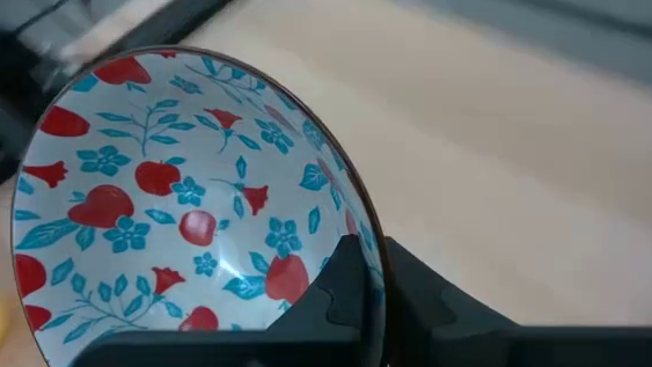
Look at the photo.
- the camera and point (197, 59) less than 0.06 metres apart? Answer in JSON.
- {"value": false}
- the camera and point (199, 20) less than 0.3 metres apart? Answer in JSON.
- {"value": false}
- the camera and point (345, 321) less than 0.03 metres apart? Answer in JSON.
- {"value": false}
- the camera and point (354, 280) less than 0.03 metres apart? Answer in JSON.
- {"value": false}
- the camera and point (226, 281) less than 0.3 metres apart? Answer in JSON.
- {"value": true}
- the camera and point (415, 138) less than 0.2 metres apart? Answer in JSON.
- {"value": false}
